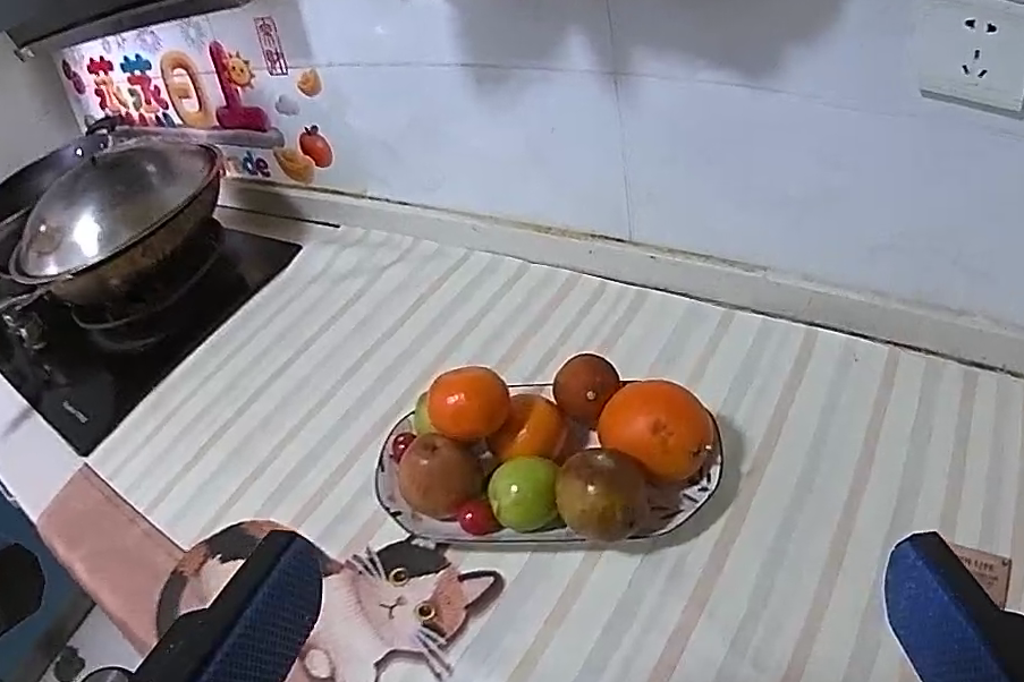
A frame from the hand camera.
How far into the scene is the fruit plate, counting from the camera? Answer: About 52.4 cm
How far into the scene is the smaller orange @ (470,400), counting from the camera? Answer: About 50.4 cm
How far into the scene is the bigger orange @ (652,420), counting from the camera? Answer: About 50.0 cm
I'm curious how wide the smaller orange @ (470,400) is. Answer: About 6.1 cm
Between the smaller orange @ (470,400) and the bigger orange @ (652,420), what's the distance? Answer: About 13.3 cm
